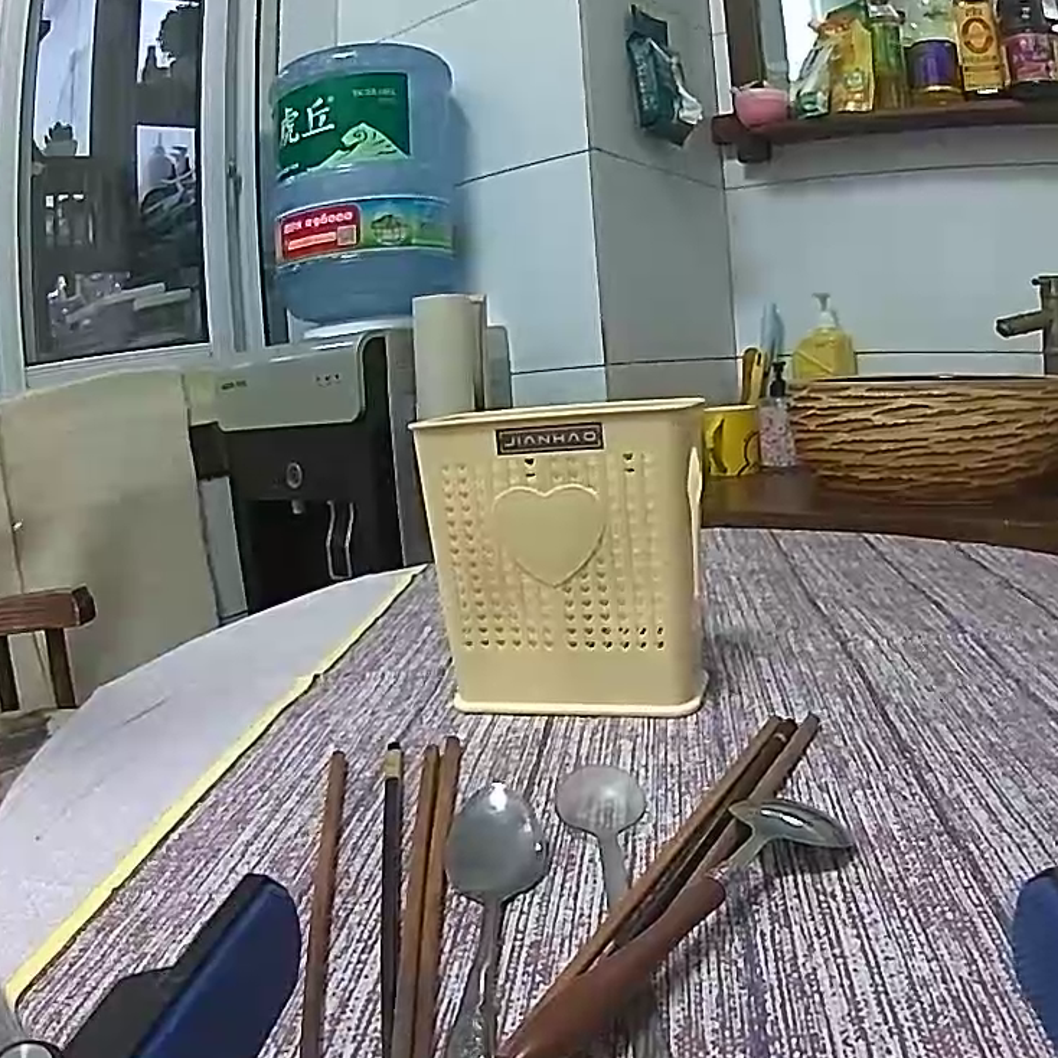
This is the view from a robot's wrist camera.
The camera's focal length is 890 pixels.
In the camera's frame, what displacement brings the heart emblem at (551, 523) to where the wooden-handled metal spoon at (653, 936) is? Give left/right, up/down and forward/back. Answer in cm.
Right by 5.0 centimeters, down by 14.1 centimeters, back by 17.5 centimeters
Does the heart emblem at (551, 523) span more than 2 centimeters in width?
Yes
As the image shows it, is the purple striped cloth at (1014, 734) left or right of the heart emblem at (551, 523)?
Right
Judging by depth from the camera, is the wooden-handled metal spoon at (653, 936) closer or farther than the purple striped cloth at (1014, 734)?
Closer
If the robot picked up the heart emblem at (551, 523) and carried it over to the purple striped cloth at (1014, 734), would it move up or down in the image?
Down
